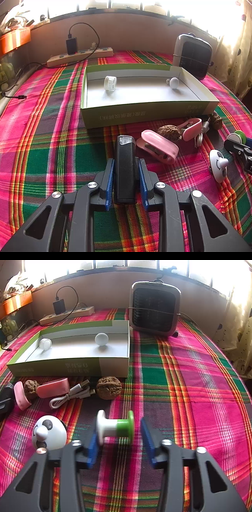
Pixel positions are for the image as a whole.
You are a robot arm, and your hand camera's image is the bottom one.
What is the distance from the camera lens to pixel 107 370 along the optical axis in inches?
6.17

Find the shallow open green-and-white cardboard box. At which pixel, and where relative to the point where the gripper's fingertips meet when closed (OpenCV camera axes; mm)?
[74,368], offset (-66, -65, 28)

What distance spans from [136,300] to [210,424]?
26.9 centimetres

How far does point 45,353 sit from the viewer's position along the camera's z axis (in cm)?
21.6

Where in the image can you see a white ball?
[101, 339]

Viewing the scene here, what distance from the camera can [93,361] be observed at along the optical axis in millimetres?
145

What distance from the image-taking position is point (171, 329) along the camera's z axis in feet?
0.769

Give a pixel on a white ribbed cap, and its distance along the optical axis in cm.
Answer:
(45, 343), 21.0 cm

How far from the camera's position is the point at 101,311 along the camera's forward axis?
42.4 centimetres

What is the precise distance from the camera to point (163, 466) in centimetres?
6.2

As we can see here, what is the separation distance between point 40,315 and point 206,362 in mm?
765

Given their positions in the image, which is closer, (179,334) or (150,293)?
(150,293)

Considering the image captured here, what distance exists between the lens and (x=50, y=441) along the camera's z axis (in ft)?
0.296

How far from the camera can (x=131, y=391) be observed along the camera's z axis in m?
0.154

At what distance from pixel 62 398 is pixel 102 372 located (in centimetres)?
6.3

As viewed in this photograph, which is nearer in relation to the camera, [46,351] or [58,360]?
[58,360]

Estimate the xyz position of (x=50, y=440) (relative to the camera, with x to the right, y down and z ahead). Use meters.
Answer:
(-0.073, 0.053, 0.090)

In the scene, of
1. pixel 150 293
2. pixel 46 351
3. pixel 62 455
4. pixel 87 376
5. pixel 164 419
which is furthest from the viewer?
pixel 46 351

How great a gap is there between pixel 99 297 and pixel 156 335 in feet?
1.264

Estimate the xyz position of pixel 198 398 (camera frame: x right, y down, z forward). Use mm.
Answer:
(105, 17, 149)
